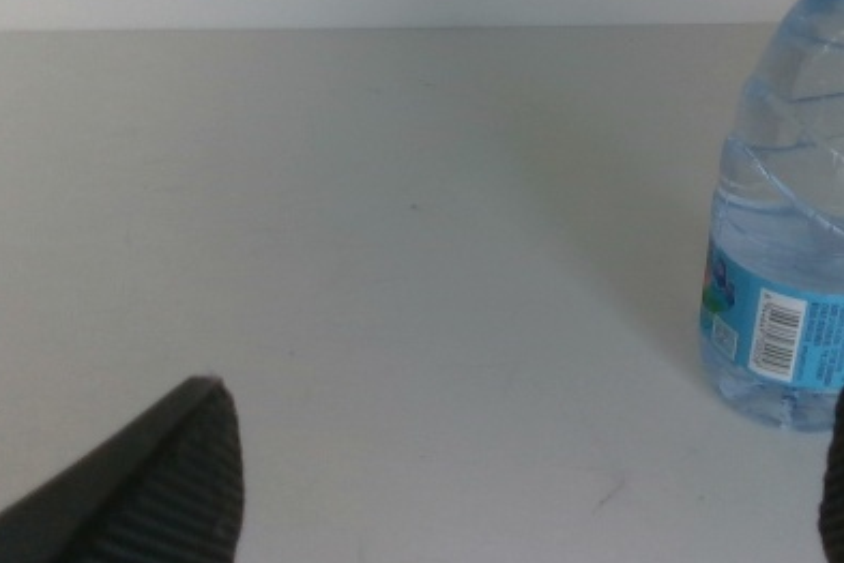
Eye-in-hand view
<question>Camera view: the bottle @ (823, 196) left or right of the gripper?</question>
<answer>Right, as far as I can tell.</answer>
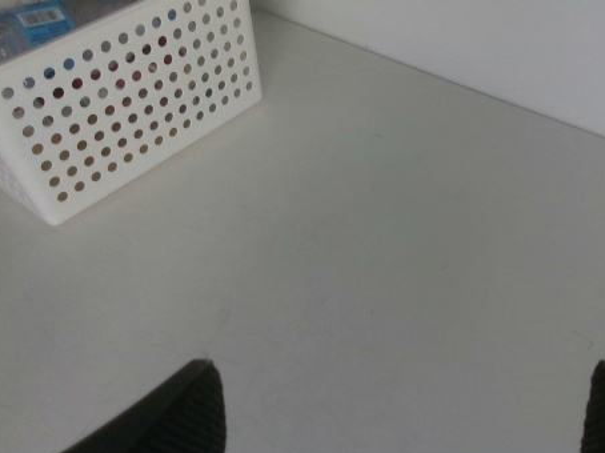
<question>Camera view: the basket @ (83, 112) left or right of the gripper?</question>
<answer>Left, as far as I can tell.</answer>
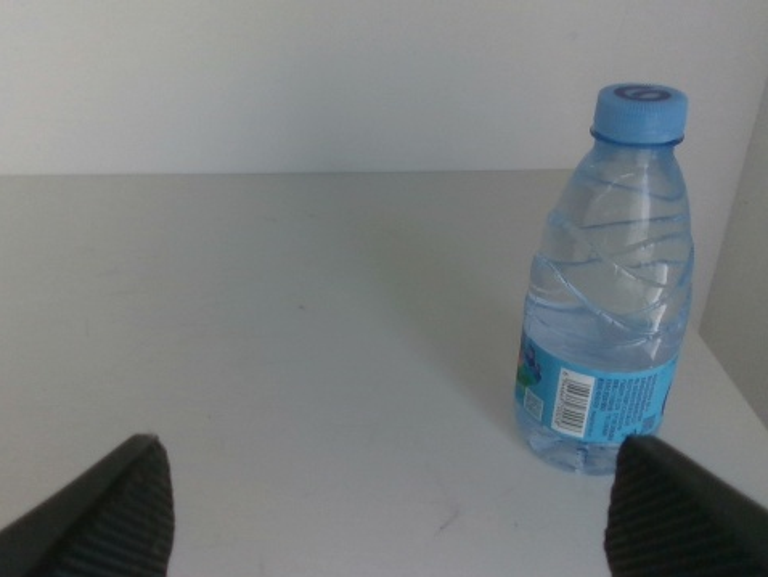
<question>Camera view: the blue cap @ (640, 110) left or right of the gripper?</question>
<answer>Right, as far as I can tell.</answer>
